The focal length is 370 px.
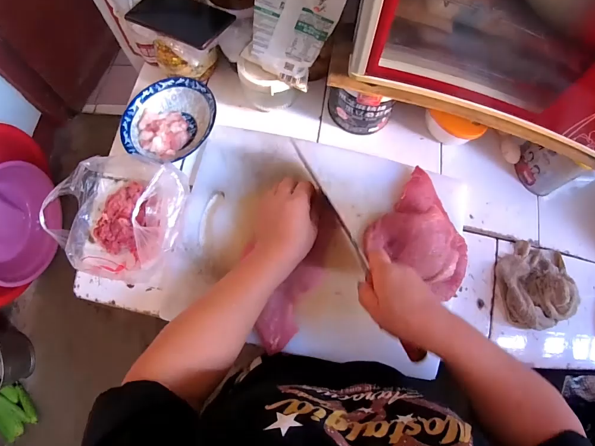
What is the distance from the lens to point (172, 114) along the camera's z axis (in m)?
0.518

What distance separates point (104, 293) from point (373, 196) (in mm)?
423

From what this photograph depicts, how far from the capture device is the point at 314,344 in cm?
45.8

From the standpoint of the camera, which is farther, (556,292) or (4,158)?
(4,158)

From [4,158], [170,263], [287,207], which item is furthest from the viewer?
[4,158]

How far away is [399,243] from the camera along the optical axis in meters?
0.471

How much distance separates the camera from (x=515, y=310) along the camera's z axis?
1.560ft

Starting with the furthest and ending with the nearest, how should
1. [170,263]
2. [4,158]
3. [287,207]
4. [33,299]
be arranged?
[33,299] → [4,158] → [170,263] → [287,207]

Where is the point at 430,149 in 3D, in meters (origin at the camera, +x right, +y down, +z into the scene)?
(0.216, -0.123, 0.563)

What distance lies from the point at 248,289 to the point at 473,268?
0.348 meters

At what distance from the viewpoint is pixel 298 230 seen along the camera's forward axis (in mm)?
429

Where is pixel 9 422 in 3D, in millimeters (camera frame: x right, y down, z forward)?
(-1326, 890, 1095)

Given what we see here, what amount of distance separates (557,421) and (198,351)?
14.62 inches

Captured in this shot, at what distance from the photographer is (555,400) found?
0.847ft

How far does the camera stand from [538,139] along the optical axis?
41.0 centimetres

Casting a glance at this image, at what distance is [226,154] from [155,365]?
0.321 meters

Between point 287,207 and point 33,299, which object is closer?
point 287,207

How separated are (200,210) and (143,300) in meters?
0.155

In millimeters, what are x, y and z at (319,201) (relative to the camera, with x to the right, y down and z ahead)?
(29, -29, 488)

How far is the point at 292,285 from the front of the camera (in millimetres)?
488

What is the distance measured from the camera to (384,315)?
350 millimetres

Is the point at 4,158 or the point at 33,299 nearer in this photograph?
the point at 4,158

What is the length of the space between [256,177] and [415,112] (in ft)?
0.959
